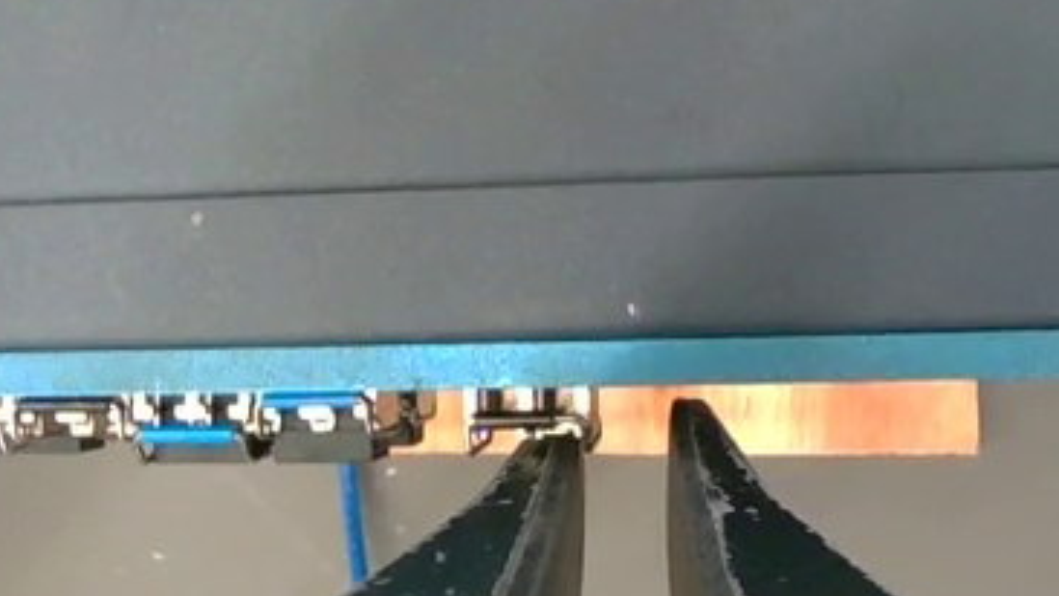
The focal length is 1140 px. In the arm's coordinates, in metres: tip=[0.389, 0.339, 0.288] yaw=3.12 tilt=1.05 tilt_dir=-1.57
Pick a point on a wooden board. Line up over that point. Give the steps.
Wooden board: pixel (779, 418)
Spot straight below the gripper: (625, 420)
Error right in the picture ≈ 0.041 m
Error up in the picture ≈ 0.011 m
Picture right, in the arm's axes = (cos(yaw), sin(yaw)) = (cos(3.12), sin(3.12)) = (-1.000, 0.022)
Picture up, in the arm's axes = (-sin(yaw), cos(yaw)) = (-0.022, -1.000)
Move = error right × picture right + error up × picture up = 0.041 × (-1.000, 0.022) + 0.011 × (-0.022, -1.000) = (-0.041, -0.010) m
New position = tip + move = (0.389, 0.339) + (-0.041, -0.010) = (0.348, 0.329) m
Distance to move = √((-0.041)² + (-0.010)²) = 0.042 m
Lined up before moving (within 0.02 m)? 0.042 ≥ 0.02, so no
